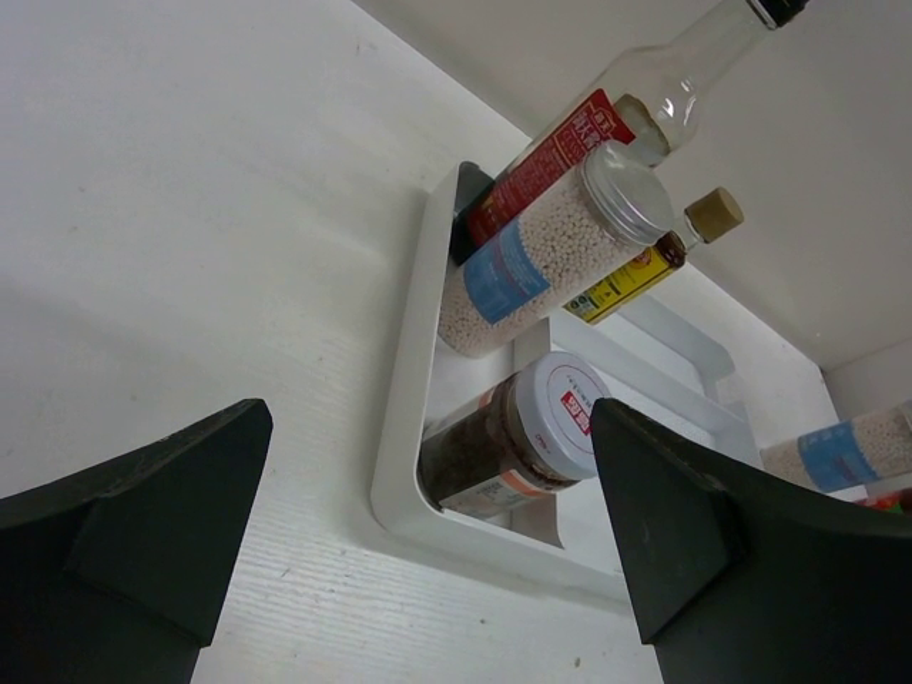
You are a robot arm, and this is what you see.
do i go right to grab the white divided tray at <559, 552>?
yes

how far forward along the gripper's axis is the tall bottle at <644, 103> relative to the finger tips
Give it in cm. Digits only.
21.2

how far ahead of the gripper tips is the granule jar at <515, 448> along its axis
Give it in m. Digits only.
0.044

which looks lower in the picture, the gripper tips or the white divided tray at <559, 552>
the white divided tray at <559, 552>

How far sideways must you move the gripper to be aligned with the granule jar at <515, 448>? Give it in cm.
right: 3.6

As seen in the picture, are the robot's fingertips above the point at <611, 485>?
yes

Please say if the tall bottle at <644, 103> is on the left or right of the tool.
right

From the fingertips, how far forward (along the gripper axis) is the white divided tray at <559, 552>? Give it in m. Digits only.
0.018

